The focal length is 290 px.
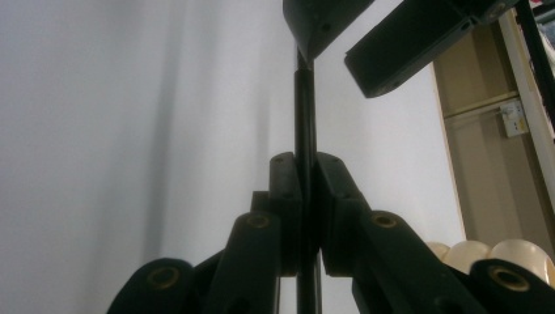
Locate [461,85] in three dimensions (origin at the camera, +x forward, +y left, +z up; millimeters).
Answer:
(1578, -1030, 398)

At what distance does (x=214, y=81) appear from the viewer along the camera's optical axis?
0.16m

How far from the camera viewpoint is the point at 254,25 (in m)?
0.20

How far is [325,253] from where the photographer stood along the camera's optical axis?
80mm

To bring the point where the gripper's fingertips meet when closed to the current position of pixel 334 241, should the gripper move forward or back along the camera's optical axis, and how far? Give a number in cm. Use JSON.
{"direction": "back", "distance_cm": 3.6}

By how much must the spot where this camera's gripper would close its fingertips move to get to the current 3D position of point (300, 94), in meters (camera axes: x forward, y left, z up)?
(-0.010, 0.000, 0.029)

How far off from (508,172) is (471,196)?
0.18m

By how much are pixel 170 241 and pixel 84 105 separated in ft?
0.22

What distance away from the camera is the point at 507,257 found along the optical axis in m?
0.20

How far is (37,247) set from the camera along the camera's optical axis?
0.317 ft

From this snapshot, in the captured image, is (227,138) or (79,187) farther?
(227,138)

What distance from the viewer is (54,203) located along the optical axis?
10.2 cm

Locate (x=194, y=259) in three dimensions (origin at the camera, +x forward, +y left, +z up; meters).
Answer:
(0.134, 0.039, -0.048)

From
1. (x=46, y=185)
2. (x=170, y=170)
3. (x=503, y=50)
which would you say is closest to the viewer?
(x=46, y=185)

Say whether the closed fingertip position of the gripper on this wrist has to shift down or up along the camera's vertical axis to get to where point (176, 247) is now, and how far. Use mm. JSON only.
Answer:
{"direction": "down", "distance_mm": 35}

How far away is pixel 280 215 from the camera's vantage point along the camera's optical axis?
0.08 metres

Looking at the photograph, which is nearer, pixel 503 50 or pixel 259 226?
pixel 259 226

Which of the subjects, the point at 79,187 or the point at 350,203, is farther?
the point at 79,187

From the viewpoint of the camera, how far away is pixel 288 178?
0.09 metres

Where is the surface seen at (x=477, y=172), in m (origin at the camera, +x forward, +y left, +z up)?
(1.340, -0.949, -0.072)

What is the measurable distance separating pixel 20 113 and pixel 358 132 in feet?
0.77

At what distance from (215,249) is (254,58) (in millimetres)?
123

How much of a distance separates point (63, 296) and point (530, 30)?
167.5 cm

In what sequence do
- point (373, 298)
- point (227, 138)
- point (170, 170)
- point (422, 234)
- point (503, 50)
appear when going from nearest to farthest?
point (373, 298) < point (170, 170) < point (227, 138) < point (422, 234) < point (503, 50)

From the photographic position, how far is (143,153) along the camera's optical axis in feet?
0.42

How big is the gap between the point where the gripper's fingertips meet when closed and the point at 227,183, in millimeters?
57

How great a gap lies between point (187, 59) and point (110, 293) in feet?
0.38
